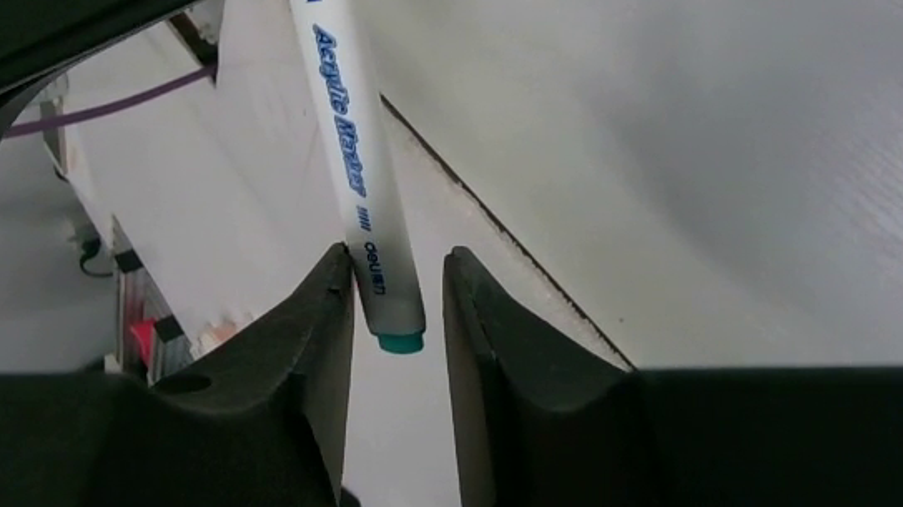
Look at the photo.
**Question:** Looking at this photo, what's the depth of the blue cap @ (396, 344)?
**Answer:** It's 140mm away.

